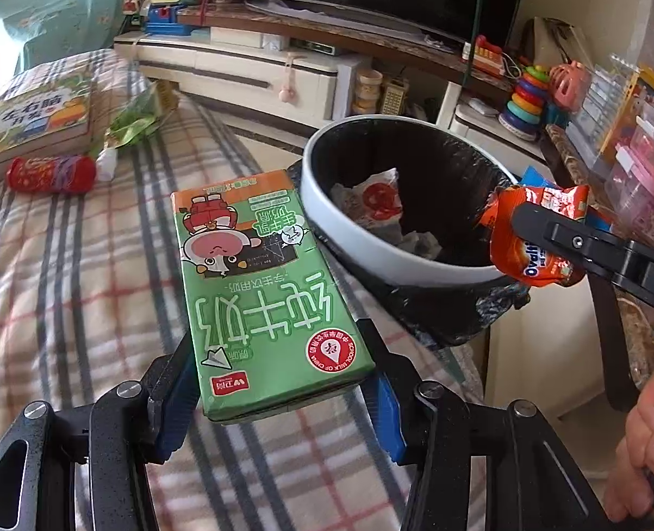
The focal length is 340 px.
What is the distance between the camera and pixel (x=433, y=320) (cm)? The depth is 20.5 centimeters.
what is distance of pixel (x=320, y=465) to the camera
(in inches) It's about 5.5 inches away.
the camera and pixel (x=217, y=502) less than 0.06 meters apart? no
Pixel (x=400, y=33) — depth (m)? Looks like 0.924 meters.
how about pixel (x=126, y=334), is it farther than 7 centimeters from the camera yes
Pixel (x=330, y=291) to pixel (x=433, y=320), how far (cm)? approx 12.8 centimeters
